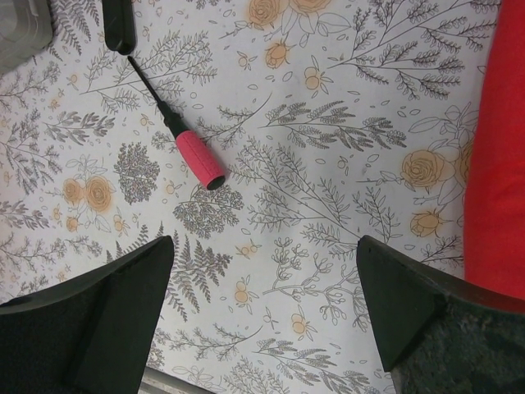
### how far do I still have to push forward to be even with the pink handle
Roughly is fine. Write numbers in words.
Five inches

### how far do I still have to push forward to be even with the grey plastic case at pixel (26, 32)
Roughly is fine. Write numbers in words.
Ten inches

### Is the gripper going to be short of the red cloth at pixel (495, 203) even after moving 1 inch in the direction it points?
Yes

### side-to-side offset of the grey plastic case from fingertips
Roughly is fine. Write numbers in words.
Nine inches left

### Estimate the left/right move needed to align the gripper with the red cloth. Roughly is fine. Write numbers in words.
Six inches right

